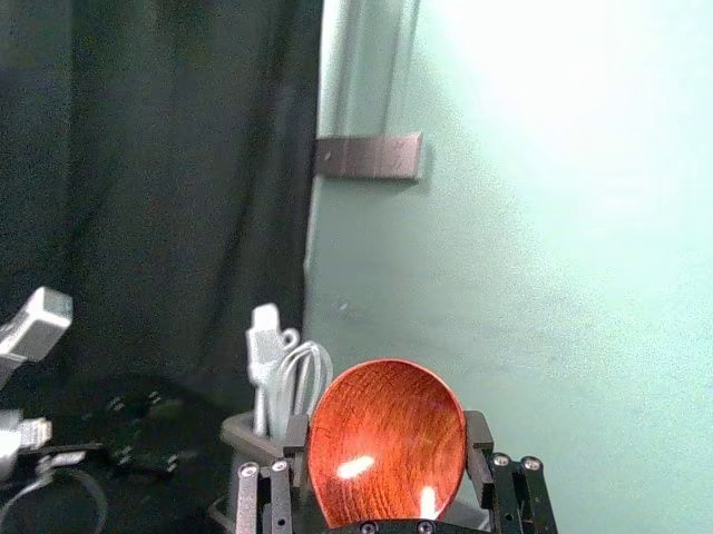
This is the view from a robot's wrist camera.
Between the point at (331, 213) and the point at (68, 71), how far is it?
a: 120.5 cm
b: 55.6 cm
b
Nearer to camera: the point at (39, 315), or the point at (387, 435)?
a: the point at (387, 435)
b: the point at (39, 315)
a
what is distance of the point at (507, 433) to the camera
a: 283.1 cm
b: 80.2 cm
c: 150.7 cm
b
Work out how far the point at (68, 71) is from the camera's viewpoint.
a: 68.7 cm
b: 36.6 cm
a
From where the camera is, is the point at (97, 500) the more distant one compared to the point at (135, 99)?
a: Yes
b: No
b
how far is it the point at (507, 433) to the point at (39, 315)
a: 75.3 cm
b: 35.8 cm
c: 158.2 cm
a
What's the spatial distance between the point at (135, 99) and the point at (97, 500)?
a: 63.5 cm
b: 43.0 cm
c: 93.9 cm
a
